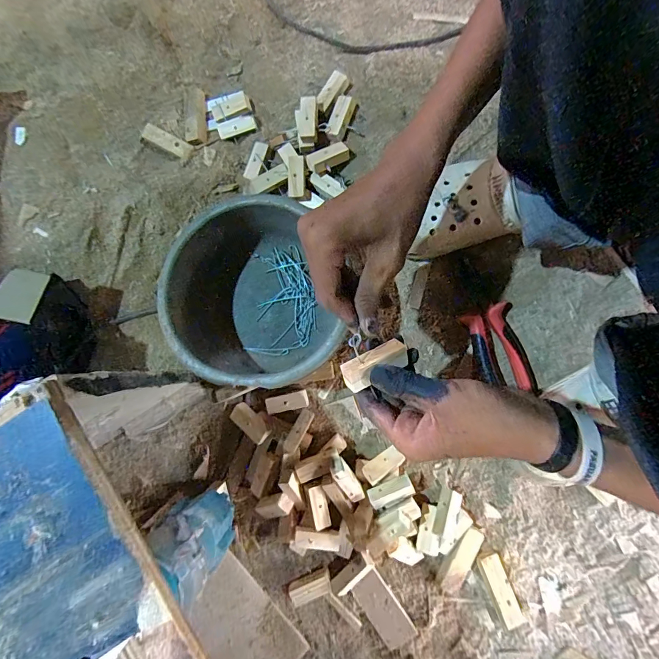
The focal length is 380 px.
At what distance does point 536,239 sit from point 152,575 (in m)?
0.43

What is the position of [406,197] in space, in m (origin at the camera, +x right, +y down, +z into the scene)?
(0.055, -0.094, 0.270)

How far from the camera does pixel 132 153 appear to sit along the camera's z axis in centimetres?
54.5

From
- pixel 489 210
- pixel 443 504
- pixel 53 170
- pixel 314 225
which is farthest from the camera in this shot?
pixel 53 170

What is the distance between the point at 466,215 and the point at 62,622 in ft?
1.54

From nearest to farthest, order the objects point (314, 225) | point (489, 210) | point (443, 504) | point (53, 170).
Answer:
point (314, 225) < point (489, 210) < point (443, 504) < point (53, 170)

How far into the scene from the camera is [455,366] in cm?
47.5

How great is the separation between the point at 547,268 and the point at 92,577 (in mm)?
526

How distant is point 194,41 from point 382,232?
49.1 centimetres

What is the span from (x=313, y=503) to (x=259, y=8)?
2.187ft

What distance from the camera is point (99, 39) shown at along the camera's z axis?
1.749 ft

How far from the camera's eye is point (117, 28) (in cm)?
53.0

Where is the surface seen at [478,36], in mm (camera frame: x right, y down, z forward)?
(115, -227, 291)

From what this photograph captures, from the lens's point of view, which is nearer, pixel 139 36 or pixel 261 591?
pixel 261 591

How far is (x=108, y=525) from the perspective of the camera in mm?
238

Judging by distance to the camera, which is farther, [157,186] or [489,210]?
[157,186]

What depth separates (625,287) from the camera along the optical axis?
1.514 feet

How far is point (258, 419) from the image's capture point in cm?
47.3

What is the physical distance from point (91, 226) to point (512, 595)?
0.70 metres

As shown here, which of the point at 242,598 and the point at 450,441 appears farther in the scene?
the point at 242,598

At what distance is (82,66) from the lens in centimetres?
53.9

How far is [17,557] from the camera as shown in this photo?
0.779ft

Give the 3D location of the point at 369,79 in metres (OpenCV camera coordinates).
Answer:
(0.052, -0.325, 0.488)
